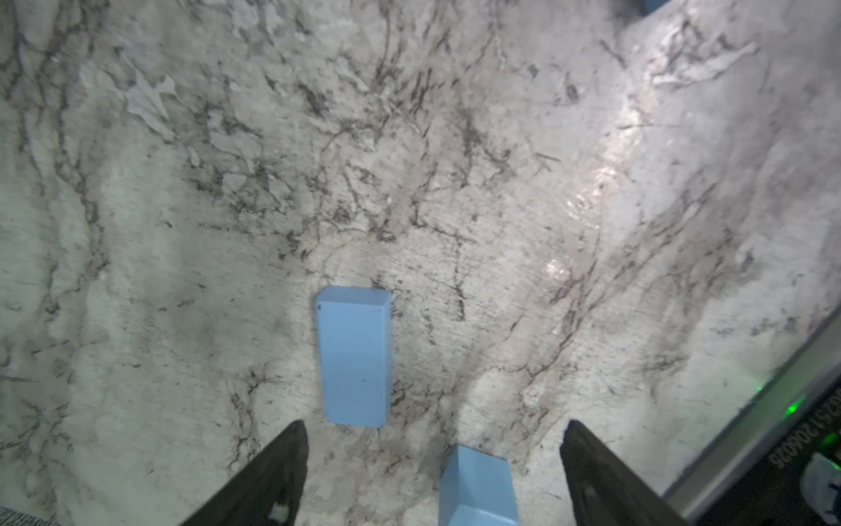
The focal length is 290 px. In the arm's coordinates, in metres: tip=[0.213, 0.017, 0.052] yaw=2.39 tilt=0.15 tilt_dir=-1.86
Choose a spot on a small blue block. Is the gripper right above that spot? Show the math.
Small blue block: pixel (355, 311)
Going straight down, the gripper lands at: (436, 348)
Offset right in the image ≈ -0.032 m
Offset up in the image ≈ 0.025 m
Image right, in the arm's axes = (cos(yaw), sin(yaw)) = (cos(2.39), sin(2.39)) = (-0.731, 0.683)
Image up, in the arm's axes = (-sin(yaw), cos(yaw)) = (-0.683, -0.731)
Move = offset right × image right + offset up × image up = -0.032 × (-0.731, 0.683) + 0.025 × (-0.683, -0.731) = (0.006, -0.040) m
Target = tip + move = (0.213, 0.017) + (0.006, -0.040) = (0.219, -0.023) m
Length of the move = √(0.006² + (-0.040)²) = 0.040 m
Lined up (within 0.02 m)? 0.040 ≥ 0.02, so no
